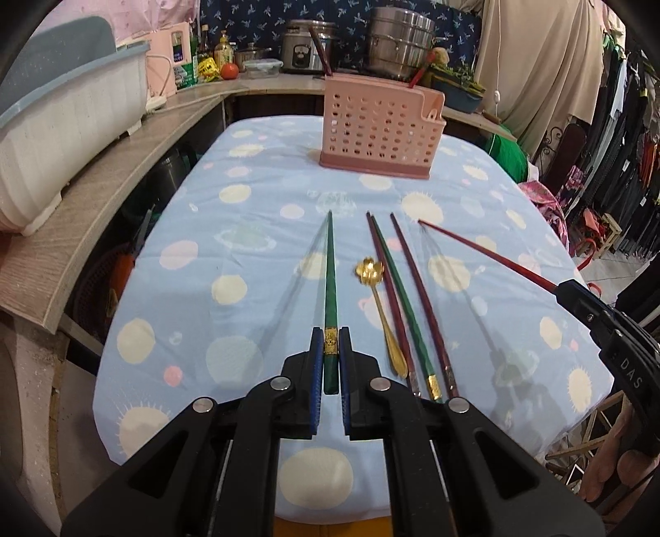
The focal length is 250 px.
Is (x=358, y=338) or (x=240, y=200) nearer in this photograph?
(x=358, y=338)

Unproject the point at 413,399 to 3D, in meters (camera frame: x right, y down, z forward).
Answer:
(0.024, 0.038, 0.063)

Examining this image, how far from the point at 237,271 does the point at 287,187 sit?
0.496ft

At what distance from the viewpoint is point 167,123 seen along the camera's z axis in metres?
0.353

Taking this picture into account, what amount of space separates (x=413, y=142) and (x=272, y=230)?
0.819 feet

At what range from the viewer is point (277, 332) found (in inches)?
8.14

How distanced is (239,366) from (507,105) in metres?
1.691

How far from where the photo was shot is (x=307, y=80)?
73.5 cm

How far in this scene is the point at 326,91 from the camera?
289mm

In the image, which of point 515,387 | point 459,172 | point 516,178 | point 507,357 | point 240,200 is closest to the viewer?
point 515,387

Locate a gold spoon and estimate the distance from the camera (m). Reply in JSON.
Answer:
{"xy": [378, 306], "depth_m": 0.232}

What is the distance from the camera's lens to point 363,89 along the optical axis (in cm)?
27.9

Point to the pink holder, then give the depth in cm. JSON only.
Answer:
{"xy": [380, 128], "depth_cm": 32.3}

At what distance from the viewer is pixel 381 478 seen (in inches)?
5.38

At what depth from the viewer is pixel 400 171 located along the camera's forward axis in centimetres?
38.0

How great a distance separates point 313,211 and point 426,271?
0.498 ft

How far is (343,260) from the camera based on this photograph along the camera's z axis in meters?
0.263

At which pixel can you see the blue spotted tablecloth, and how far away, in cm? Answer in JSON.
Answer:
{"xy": [256, 198], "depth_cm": 31.5}

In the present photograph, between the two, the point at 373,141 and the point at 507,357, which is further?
the point at 373,141

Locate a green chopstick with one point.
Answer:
(330, 269)

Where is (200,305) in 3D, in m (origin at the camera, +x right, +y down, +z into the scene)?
(-0.122, 0.035, 0.214)
